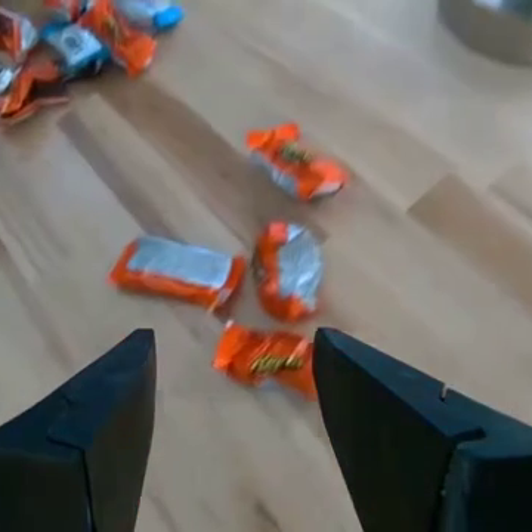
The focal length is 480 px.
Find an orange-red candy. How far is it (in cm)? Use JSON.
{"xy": [257, 356], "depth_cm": 26.6}
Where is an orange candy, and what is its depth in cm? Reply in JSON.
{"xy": [308, 175], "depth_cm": 29.5}
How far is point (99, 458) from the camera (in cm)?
6.4
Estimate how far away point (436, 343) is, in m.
0.26
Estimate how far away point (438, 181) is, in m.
0.30
